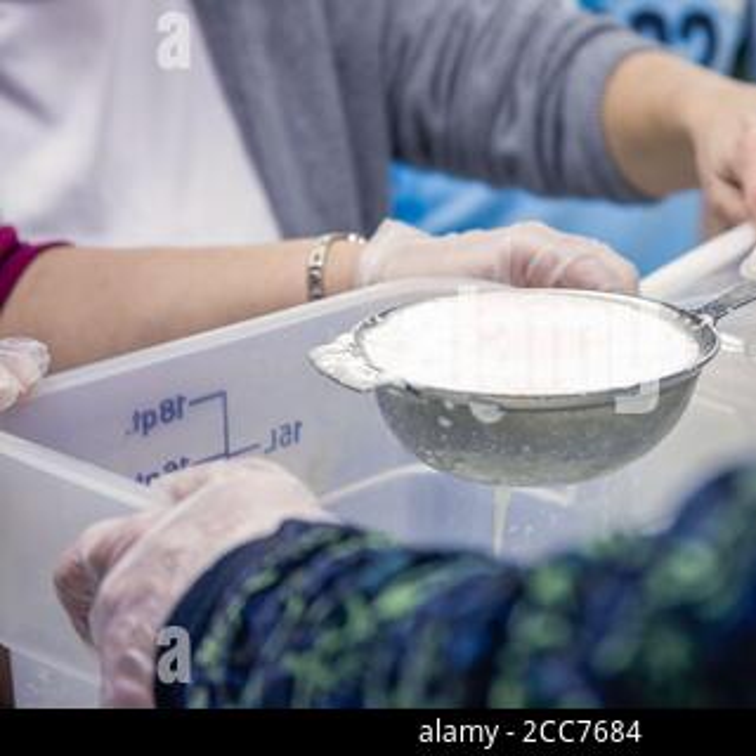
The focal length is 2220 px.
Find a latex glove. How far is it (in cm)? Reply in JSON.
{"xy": [497, 258], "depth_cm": 120.6}
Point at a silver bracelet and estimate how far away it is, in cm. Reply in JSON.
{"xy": [322, 263], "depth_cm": 123.7}
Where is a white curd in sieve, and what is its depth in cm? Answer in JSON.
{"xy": [528, 343], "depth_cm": 107.9}
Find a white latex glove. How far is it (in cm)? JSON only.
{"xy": [166, 563], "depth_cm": 88.7}
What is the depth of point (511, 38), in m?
1.608
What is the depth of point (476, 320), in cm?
111.2
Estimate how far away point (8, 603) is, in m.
1.004
